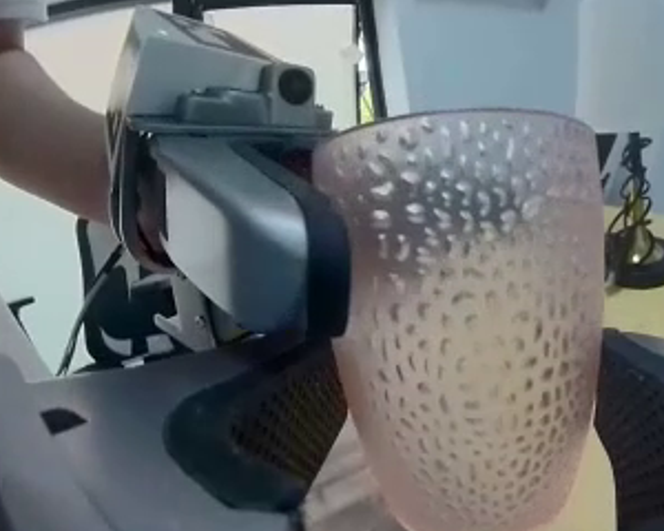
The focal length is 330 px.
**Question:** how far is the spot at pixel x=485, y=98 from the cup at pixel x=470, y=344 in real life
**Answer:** 1.757 m

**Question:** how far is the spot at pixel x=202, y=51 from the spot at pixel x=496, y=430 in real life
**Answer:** 0.167 m

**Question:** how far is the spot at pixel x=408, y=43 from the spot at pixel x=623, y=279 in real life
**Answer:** 1.382 m

